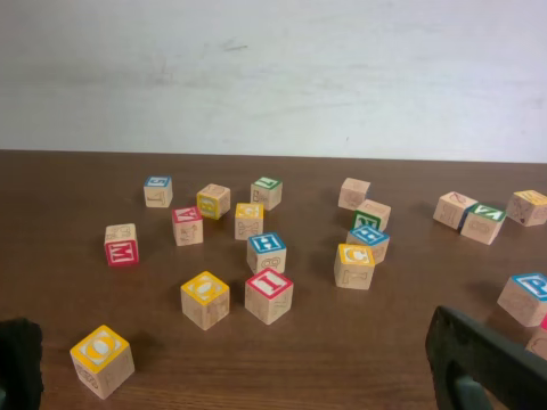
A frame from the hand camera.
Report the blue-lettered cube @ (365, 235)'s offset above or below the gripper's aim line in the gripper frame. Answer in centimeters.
down by 12.0 cm

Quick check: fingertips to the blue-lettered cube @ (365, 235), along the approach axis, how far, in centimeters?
25.3 cm

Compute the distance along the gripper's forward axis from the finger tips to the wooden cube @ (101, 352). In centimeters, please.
11.4 cm

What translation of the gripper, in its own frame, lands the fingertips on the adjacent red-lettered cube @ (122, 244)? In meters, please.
left by 0.101 m / down by 0.128 m / forward by 0.249 m

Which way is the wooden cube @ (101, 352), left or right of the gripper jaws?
left

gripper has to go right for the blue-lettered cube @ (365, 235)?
yes

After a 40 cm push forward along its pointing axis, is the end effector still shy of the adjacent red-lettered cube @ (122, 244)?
no

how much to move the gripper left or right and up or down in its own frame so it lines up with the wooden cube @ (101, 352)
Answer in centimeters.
left by 8.3 cm / down by 13.2 cm

